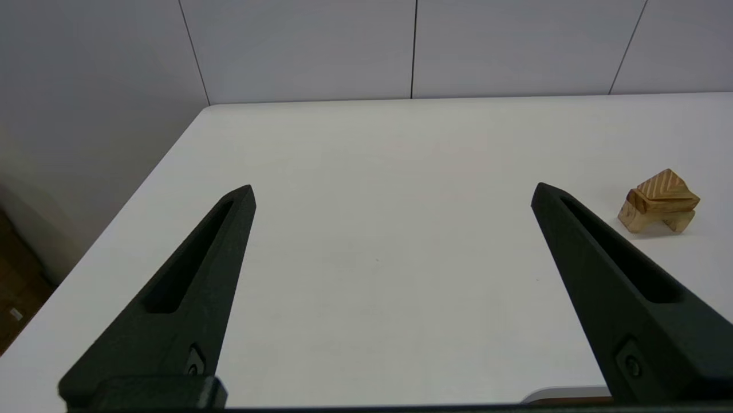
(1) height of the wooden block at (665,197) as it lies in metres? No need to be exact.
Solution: 0.06
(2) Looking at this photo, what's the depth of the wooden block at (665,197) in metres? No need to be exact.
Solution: 0.39
